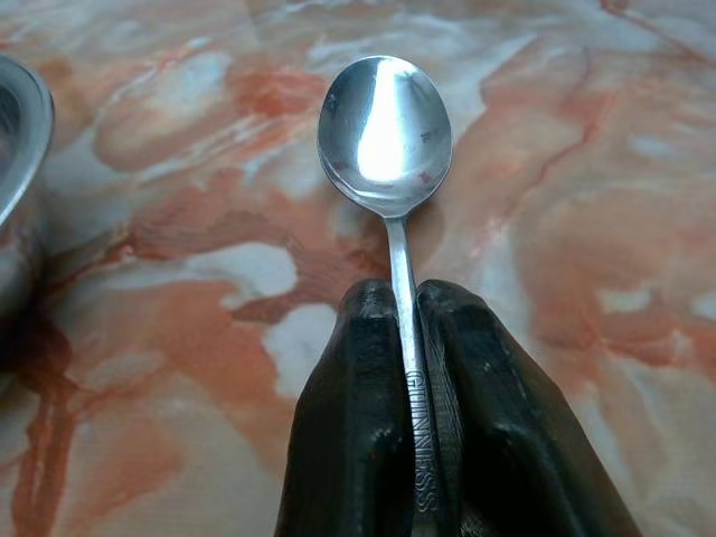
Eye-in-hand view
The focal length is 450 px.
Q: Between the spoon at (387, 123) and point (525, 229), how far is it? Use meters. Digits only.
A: 0.054
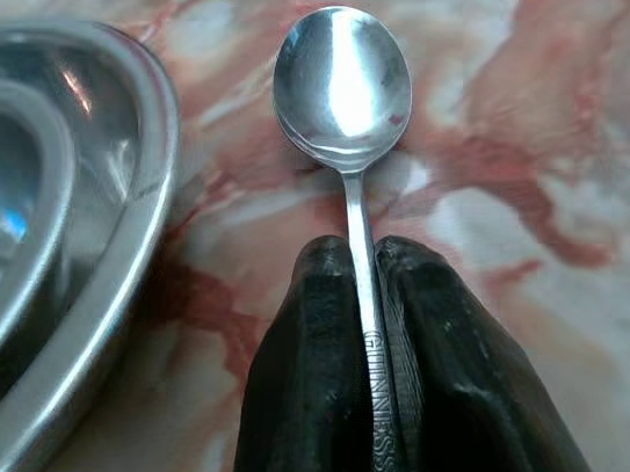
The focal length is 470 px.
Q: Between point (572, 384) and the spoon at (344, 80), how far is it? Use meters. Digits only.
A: 0.097
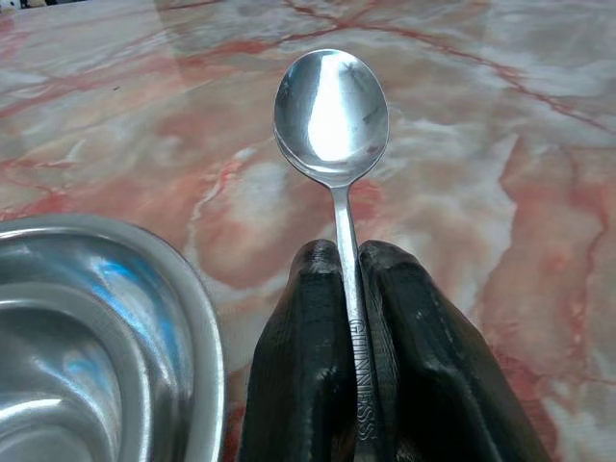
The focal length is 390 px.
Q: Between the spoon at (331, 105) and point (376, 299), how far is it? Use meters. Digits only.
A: 0.086
